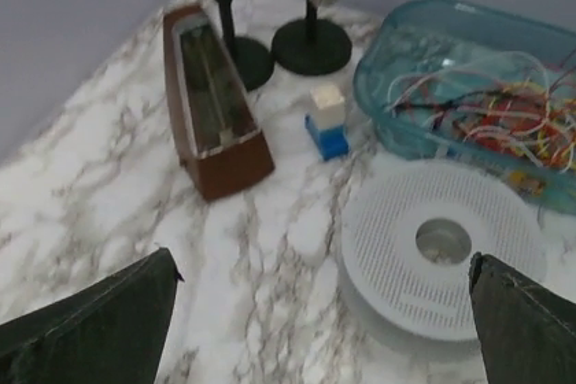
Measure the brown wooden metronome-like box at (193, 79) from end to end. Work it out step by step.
True size ≈ 20.6 cm
Endpoints: (166, 14), (239, 190)
Apparent size = √((239 - 166)² + (190 - 14)²) = 191 px
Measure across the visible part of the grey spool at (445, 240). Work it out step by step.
True size ≈ 20.4 cm
Endpoints: (365, 324), (501, 182)
Apparent size = √((501 - 365)² + (324 - 182)²) = 197 px
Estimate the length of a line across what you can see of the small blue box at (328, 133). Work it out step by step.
True size ≈ 3.9 cm
Endpoints: (314, 141), (343, 126)
Apparent size = √((343 - 314)² + (141 - 126)²) = 33 px
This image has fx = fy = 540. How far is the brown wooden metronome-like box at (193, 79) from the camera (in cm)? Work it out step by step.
Distance = focal length · true size / apparent size = 540 · 20.6 / 191 = 58.2 cm
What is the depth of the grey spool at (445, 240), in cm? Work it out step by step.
Distance = focal length · true size / apparent size = 540 · 20.4 / 197 = 55.9 cm
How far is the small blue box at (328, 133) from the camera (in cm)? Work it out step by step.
Distance = focal length · true size / apparent size = 540 · 3.9 / 33 = 63.8 cm
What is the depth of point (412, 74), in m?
0.75
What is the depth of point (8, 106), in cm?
62.9
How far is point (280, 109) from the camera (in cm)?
70.5
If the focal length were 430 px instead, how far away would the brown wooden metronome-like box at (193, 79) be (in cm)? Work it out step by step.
Distance = focal length · true size / apparent size = 430 · 20.6 / 191 = 46.4 cm
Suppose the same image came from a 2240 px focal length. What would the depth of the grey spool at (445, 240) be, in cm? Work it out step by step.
Distance = focal length · true size / apparent size = 2240 · 20.4 / 197 = 232.0 cm
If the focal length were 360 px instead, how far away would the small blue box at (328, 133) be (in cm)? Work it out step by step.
Distance = focal length · true size / apparent size = 360 · 3.9 / 33 = 42.5 cm
